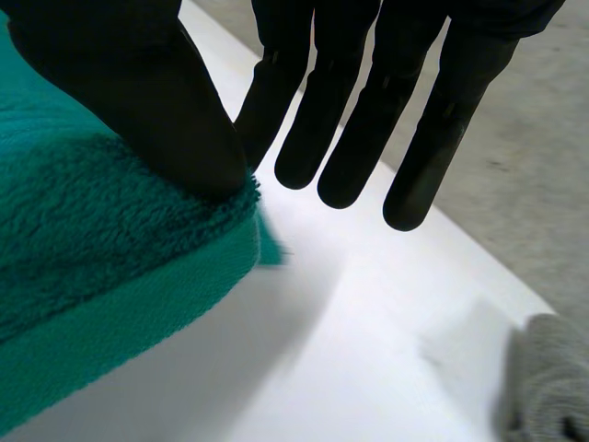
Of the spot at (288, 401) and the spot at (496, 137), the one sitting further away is the spot at (496, 137).
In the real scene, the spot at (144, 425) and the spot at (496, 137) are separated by 57.7 cm, point to point.
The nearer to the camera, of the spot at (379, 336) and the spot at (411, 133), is the spot at (379, 336).
